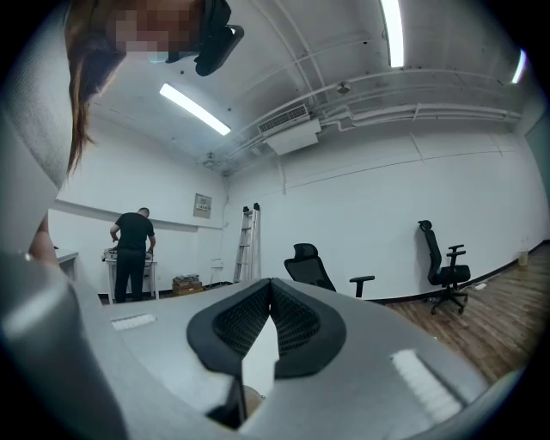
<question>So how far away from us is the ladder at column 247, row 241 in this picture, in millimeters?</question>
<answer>Approx. 2563 mm</answer>
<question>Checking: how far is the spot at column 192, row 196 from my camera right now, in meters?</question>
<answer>Approx. 2.597 m</answer>
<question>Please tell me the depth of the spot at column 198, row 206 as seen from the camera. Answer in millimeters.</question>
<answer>Approx. 2685 mm</answer>
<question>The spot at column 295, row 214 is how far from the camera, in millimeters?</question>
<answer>Approx. 2272 mm</answer>
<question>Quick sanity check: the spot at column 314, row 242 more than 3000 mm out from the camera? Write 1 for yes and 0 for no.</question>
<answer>0</answer>
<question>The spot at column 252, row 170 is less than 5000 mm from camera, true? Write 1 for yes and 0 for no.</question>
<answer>1</answer>
